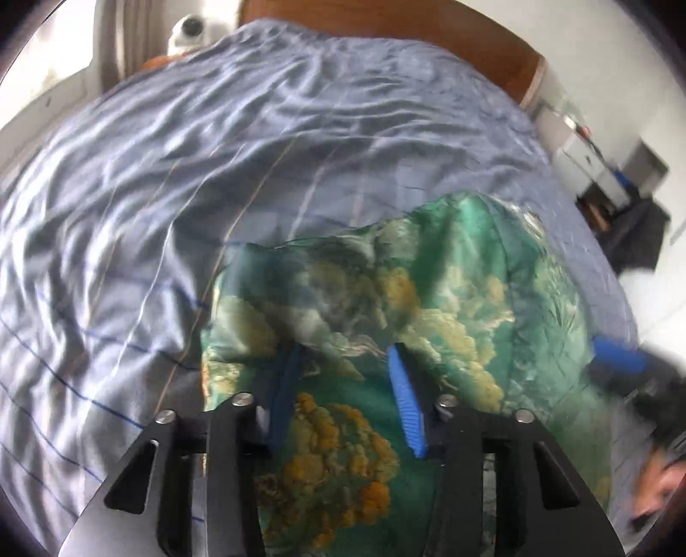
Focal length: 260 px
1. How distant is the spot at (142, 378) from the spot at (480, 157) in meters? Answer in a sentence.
I'd say 0.662 metres.
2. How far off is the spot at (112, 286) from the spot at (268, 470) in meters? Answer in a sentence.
They're about 0.181 metres apart.
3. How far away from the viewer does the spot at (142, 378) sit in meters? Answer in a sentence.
It's 0.125 metres away.
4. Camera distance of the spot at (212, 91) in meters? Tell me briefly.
0.365 metres, roughly.
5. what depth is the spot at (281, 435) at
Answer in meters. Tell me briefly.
Maybe 0.068 metres.
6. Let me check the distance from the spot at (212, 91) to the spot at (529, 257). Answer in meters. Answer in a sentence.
It's about 0.553 metres.
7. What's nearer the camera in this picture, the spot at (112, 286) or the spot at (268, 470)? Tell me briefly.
The spot at (268, 470), I think.
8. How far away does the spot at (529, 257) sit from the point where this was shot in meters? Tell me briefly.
Somewhere near 0.136 metres.
